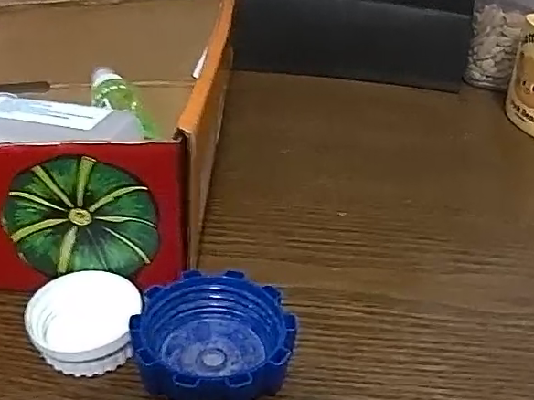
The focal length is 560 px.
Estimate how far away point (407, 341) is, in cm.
20.0
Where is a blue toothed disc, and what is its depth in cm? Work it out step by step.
Pixel: (214, 340)
Opposite edges: (133, 342), (294, 342)
Span in the image = 294 - 133 = 161 px
Physical span ~ 5.0 cm
Depth = focal length * physical span / span in the image = 560 * 5.0 / 161 = 17.4 cm
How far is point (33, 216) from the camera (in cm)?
18.8
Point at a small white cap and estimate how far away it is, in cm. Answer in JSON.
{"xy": [77, 319], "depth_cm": 18.6}
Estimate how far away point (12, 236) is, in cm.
19.5
